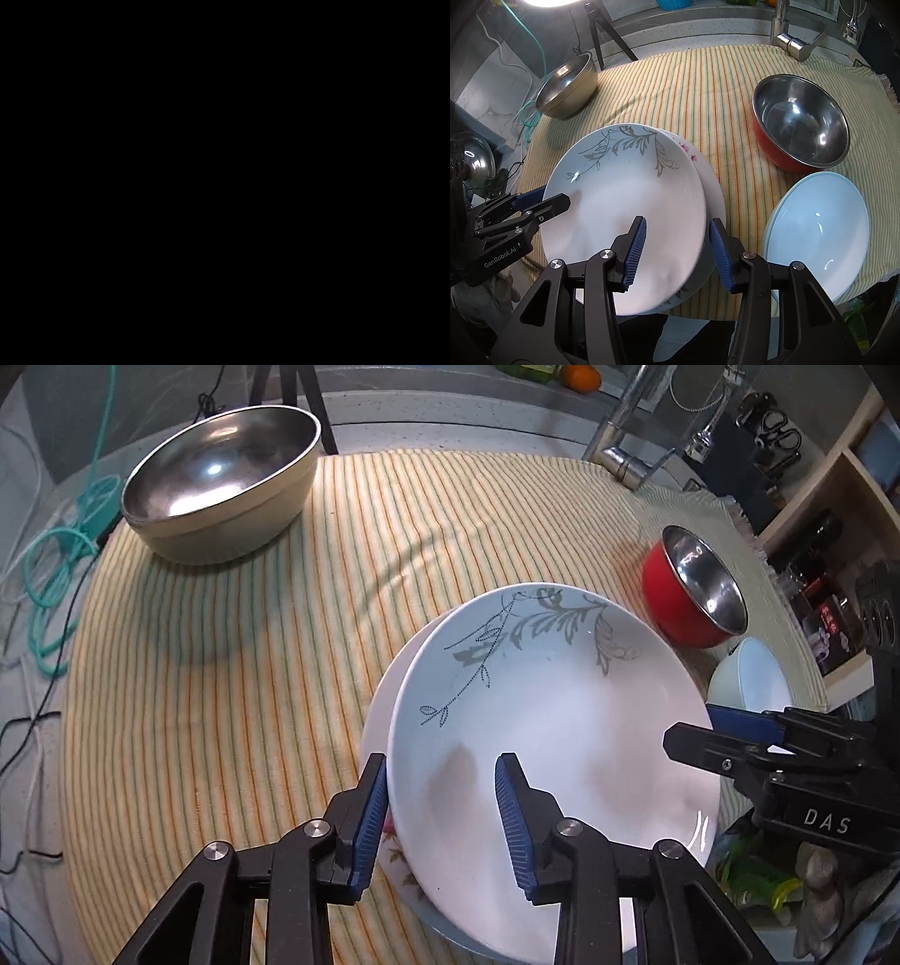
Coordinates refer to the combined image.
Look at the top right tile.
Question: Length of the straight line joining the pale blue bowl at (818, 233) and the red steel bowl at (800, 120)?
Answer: Approximately 12.4 cm

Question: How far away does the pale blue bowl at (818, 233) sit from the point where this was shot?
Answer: Approximately 11.5 cm

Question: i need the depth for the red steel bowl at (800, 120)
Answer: Approximately 15.4 cm

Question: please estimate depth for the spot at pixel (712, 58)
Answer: Approximately 24.9 cm

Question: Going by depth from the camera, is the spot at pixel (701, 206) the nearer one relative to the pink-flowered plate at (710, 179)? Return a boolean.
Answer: True

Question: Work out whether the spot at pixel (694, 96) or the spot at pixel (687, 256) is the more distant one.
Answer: The spot at pixel (694, 96)

